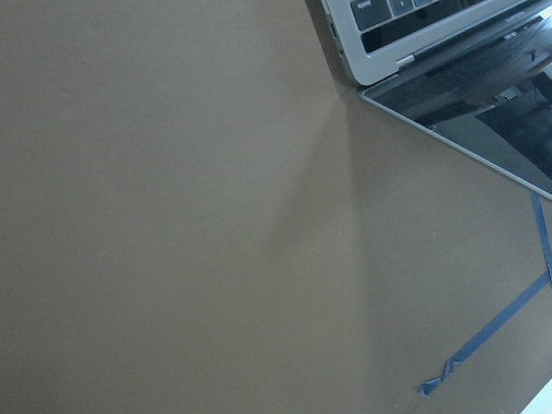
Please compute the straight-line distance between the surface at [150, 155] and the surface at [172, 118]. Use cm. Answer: ~2.0 cm.
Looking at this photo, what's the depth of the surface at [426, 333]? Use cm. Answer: ~33.1 cm.
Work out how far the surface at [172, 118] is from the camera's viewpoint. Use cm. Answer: ~23.8 cm.
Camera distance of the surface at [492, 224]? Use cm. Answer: ~36.1 cm.
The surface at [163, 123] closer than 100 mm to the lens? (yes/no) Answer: No.
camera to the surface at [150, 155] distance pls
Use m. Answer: ~0.233 m.
